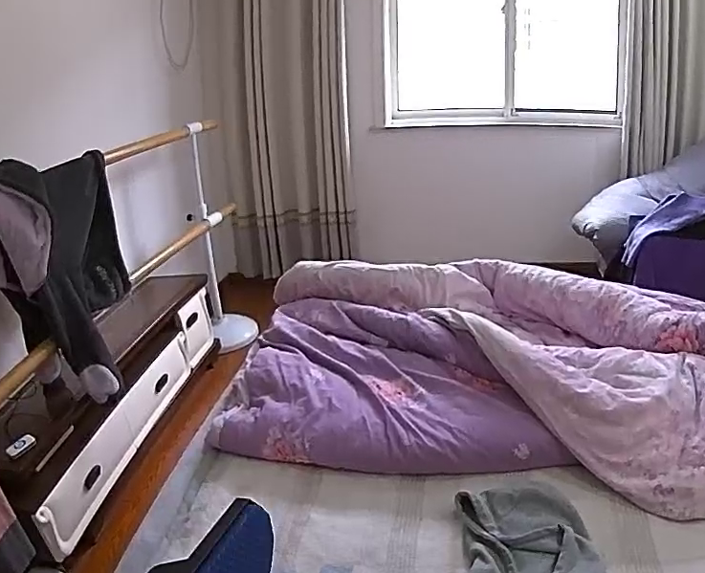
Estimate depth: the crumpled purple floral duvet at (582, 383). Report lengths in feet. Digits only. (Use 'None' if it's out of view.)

3.7

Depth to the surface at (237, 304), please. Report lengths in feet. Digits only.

11.3

